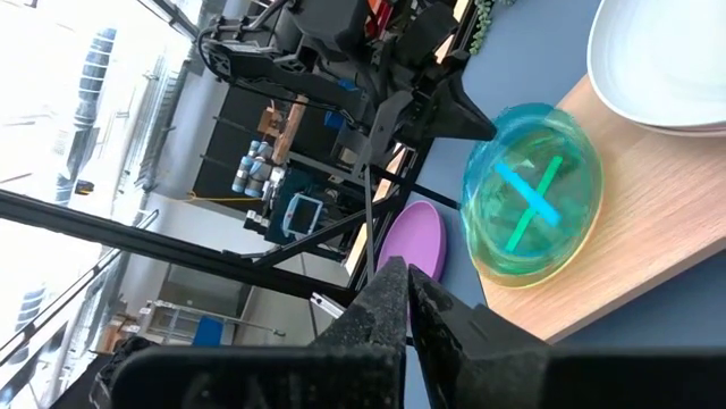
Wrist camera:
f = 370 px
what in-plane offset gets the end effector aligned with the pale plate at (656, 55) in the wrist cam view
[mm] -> You'd go 198 millimetres right and 65 millimetres up.
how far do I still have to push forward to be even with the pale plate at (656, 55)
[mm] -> Something like 186 millimetres.
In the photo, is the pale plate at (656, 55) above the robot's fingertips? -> Yes.
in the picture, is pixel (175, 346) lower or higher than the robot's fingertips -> In the picture, pixel (175, 346) appears lower than the robot's fingertips.
